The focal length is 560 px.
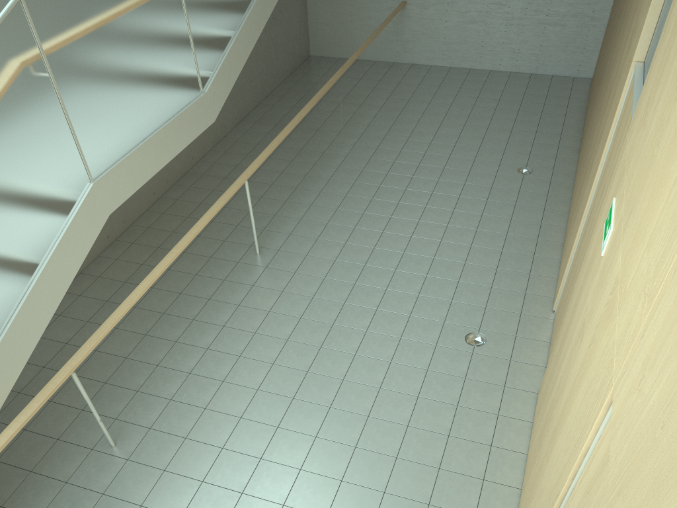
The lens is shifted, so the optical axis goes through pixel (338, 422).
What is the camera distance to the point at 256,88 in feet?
27.5

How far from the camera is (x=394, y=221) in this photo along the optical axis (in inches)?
247

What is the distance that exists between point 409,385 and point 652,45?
269cm

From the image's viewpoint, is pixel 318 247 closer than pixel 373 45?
Yes

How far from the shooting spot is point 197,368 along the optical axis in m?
4.89

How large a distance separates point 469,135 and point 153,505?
6.51 metres

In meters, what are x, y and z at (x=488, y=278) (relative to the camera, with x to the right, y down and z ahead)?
(1.48, -1.42, 5.55)

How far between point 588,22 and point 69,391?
8865mm

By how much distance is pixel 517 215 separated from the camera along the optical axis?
6265 millimetres

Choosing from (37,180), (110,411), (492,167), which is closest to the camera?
(37,180)

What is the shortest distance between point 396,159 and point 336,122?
1.43 metres

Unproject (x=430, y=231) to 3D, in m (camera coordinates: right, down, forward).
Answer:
(1.01, -2.08, 6.13)

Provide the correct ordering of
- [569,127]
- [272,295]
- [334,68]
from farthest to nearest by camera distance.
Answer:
[334,68] → [569,127] → [272,295]

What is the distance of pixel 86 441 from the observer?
441 centimetres

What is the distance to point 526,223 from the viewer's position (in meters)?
6.16

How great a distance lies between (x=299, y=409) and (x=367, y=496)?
991 mm

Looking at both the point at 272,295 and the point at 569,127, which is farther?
the point at 569,127

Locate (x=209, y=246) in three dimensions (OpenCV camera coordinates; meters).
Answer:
(-1.41, -1.91, 6.11)

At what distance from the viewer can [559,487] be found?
238 centimetres

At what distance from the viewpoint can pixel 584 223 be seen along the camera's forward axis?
14.7ft

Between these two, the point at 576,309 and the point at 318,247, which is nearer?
the point at 576,309

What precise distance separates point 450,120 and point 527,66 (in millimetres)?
2168

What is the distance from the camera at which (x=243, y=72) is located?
26.0 ft
